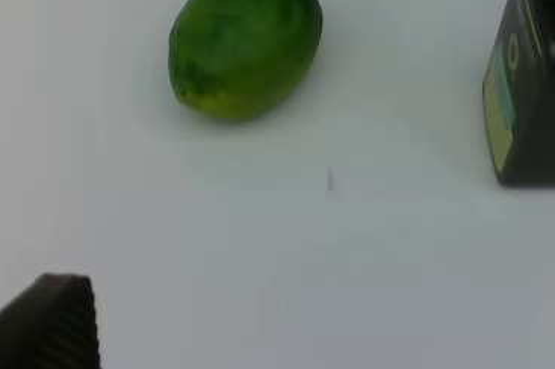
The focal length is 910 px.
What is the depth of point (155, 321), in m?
0.382
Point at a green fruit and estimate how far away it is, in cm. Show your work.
Pixel: (247, 38)
Edge pixels: (188, 2), (303, 78)
Apparent size = √((303 - 188)² + (78 - 2)²) = 138 px
Real size ≈ 6.3 cm
Depth = focal length · real size / apparent size = 910 · 6.3 / 138 = 41.5 cm
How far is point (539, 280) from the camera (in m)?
0.405
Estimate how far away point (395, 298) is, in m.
0.395
